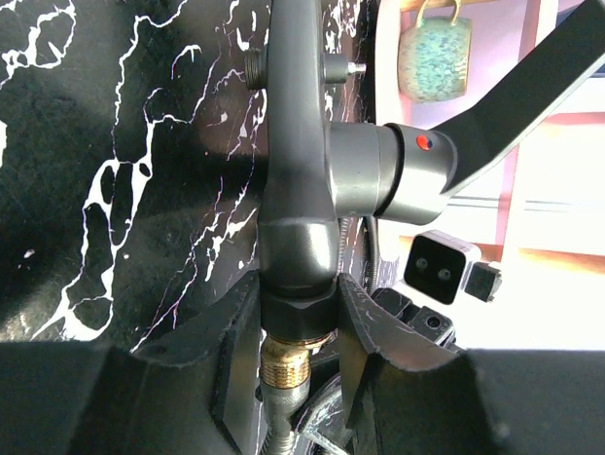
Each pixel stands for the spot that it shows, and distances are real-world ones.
### Calculate the distance from the spot at pixel (102, 371) to the spot at pixel (86, 73).
132 mm

### How far do you reckon the spot at pixel (331, 231) is from the spot at pixel (309, 306)?
27 mm

### depth from camera for the spot at pixel (220, 64)
205 mm

### nearer the camera? the spot at pixel (102, 371) or the spot at pixel (211, 326)
The spot at pixel (102, 371)

### What is the depth value of the spot at pixel (86, 73)?
135 mm

### Next, the distance between the spot at pixel (220, 64) and the spot at pixel (214, 59).
6 mm

